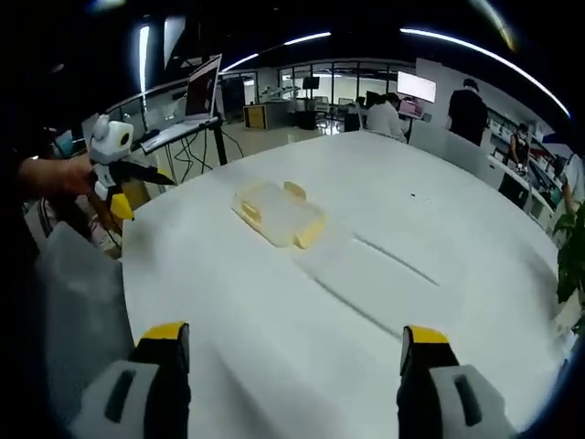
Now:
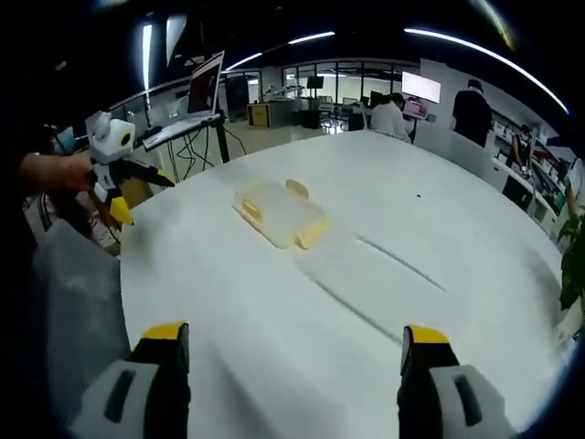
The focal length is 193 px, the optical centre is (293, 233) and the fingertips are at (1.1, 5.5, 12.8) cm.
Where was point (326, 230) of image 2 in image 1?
[323, 229]
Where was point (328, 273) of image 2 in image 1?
[327, 271]
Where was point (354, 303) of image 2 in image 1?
[353, 299]
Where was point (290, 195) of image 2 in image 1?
[288, 196]
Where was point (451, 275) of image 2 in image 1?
[446, 273]
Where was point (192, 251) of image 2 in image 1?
[192, 251]
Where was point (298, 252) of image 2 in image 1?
[296, 252]
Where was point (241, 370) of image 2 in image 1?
[241, 371]
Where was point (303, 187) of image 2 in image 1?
[300, 189]
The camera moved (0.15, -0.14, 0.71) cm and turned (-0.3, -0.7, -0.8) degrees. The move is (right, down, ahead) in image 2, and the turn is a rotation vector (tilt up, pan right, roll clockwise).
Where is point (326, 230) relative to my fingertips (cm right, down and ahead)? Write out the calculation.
In image 1: (323, 229)
Lens distortion: small
Corrected for the turn = (323, 229) rotated by (0.3, 0.7, 0.8) degrees = (325, 228)
Disparity in y = 228 - 230 = -2 px, too small to triangulate
Depth: about 29.7 cm
Right of the camera: about 5.0 cm
Down from the camera: about -0.6 cm
From the fingertips = (right, down, depth) - fingertips = (5.0, -0.6, 29.7) - (1.1, 5.5, 12.8) = (3.9, -6.1, 16.9) cm
Between the fingers? no
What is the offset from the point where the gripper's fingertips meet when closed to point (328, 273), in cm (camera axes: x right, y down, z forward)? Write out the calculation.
In image 1: (327, 271)
Lens distortion: small
Corrected for the turn = (327, 271) rotated by (0.3, 0.7, 0.8) degrees = (329, 271)
Disparity in y = 271 - 273 = -2 px, too small to triangulate
Depth: about 23.7 cm
Right of the camera = (x - centre x) * depth / focal length = (328 - 293) * 23.7 / 193 = 4.3 cm
Down from the camera = (y - centre y) * depth / focal length = (273 - 233) * 23.7 / 193 = 4.9 cm
From the fingertips = (right, down, depth) - fingertips = (4.3, 4.9, 23.7) - (1.1, 5.5, 12.8) = (3.2, -0.6, 10.9) cm
Between the fingers? no
